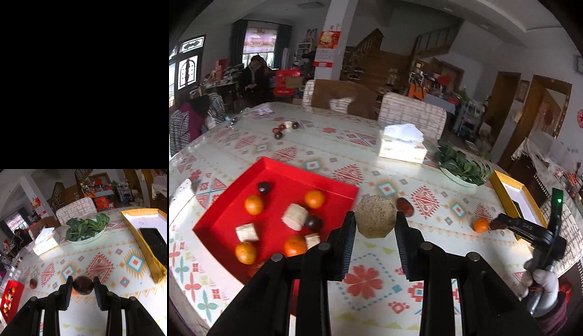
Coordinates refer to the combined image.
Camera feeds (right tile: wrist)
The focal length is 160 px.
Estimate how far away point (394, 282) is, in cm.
19.3
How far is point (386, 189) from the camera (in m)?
0.35
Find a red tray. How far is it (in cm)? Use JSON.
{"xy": [278, 168], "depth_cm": 30.1}
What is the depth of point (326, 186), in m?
0.30
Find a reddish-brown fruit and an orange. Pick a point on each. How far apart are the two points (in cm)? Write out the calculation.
Reddish-brown fruit: at (405, 207), depth ≈ 29.4 cm
Orange: at (481, 225), depth ≈ 29.1 cm
Offset in the image plane ≈ 19.2 cm
Depth offset = 29.4 − 29.1 = 0.3 cm
Total distance = √(offset in the image plane² + depth offset²) = √(19.2² + 0.3²) = 19.2 cm
